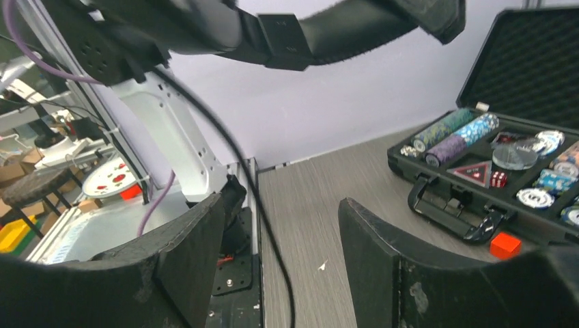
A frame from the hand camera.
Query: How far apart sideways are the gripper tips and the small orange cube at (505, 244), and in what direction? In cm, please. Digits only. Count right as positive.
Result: +29.6
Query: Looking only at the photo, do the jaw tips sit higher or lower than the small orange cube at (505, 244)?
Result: higher
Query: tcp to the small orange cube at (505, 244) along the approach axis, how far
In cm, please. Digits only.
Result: 8.8
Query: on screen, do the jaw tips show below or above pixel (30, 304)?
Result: above
